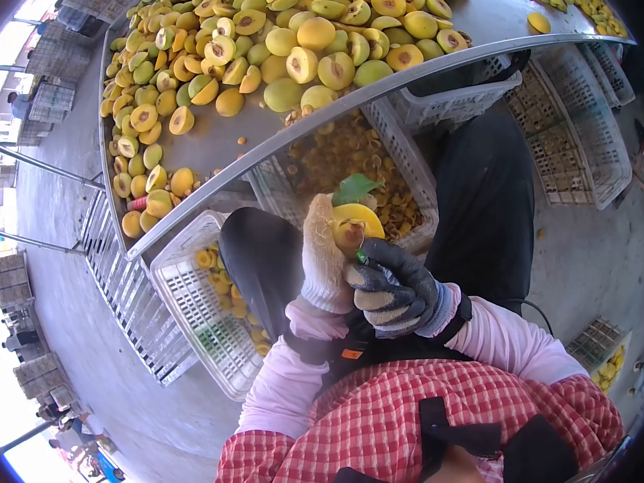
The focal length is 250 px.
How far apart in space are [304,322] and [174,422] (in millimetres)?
1794

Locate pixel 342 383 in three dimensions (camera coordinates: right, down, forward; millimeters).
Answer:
(31, 205, 317)

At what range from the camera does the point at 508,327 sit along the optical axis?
23.5 cm

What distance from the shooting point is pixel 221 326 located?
79.8cm

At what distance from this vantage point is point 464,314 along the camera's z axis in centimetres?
24.9

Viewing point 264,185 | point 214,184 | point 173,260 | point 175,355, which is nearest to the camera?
point 214,184

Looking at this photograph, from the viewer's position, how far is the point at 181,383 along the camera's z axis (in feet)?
3.435

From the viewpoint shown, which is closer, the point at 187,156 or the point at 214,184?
the point at 214,184

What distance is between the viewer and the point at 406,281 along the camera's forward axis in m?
0.248

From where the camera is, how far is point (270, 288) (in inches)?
18.41

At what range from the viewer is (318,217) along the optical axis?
244 mm

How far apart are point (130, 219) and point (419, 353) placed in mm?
591

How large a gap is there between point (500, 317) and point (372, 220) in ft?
0.707

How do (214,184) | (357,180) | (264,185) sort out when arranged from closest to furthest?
(357,180) → (214,184) → (264,185)

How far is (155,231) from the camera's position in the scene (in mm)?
393

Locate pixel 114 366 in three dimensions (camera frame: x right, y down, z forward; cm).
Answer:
(-168.7, 103.6, 129.7)

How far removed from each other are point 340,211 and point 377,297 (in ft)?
0.308

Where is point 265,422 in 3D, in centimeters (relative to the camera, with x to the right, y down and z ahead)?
(-6.7, 22.3, 24.1)

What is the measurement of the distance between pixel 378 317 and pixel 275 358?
14.9 centimetres

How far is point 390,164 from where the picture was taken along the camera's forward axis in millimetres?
703

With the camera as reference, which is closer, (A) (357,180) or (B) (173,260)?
(A) (357,180)

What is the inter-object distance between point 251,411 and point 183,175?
0.416 meters
